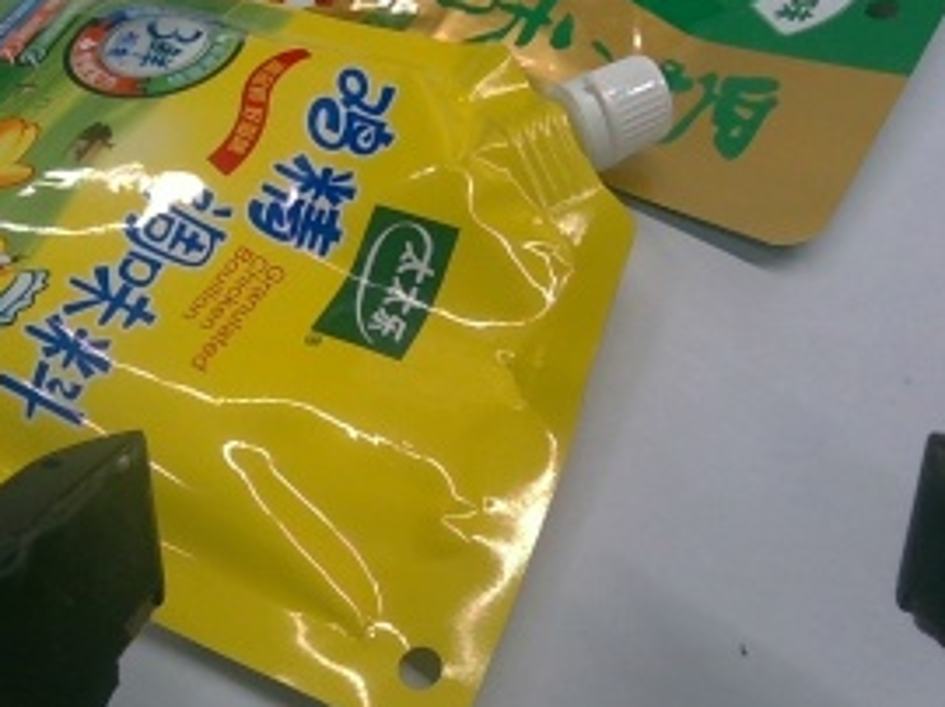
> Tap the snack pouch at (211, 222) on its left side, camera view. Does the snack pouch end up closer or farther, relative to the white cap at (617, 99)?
Closer
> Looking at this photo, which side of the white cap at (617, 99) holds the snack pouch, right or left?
Left
